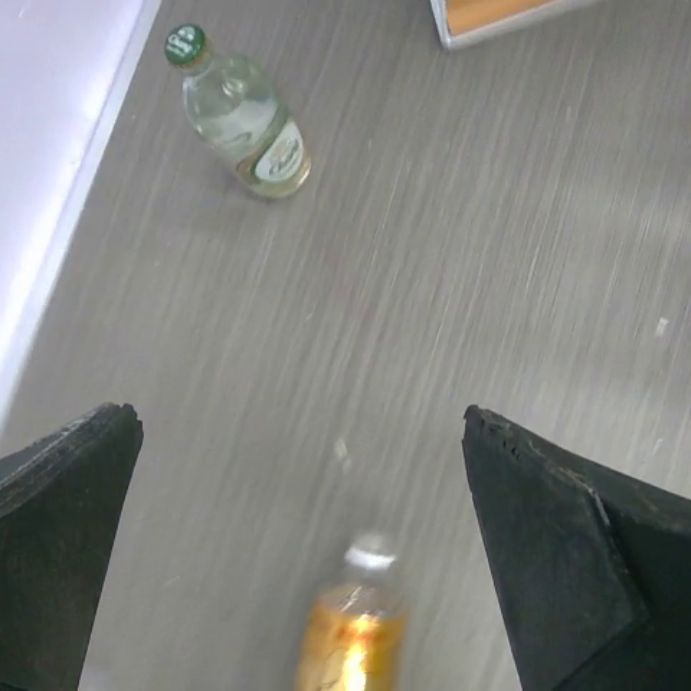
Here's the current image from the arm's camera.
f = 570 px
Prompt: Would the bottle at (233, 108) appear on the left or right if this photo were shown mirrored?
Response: right

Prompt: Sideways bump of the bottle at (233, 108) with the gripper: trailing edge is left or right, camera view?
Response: right

